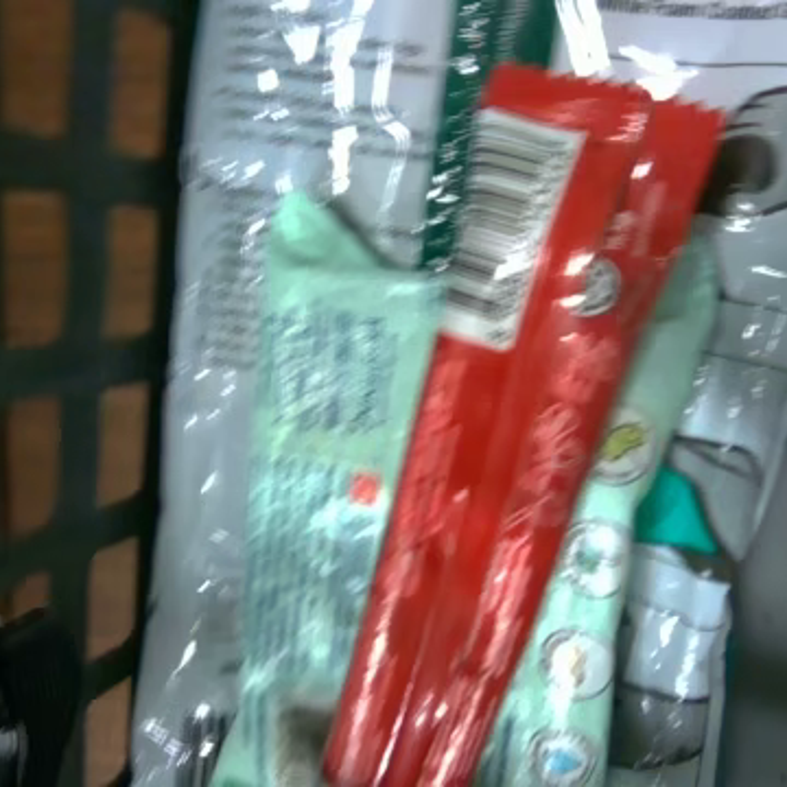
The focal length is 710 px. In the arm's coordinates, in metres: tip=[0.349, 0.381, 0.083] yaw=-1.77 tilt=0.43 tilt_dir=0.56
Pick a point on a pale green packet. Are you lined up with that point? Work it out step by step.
Pale green packet: at (556, 720)
Where the gripper would land: (478, 588)
Offset right in the picture ≈ 0.012 m
Offset up in the picture ≈ -0.025 m
Picture right, in the arm's axes = (cos(yaw), sin(yaw)) = (cos(-1.77), sin(-1.77)) = (-0.198, -0.980)
Picture up, in the arm's axes = (-sin(yaw), cos(yaw)) = (0.980, -0.198)
Move = offset right × picture right + offset up × picture up = 0.012 × (-0.198, -0.980) + (-0.025) × (0.980, -0.198) = (-0.027, -0.007) m
New position = tip + move = (0.349, 0.381) + (-0.027, -0.007) = (0.322, 0.374) m
Length of the move = √((-0.027)² + (-0.007)²) = 0.028 m
Lined up (within 0.02 m)? 0.028 ≥ 0.02, so no
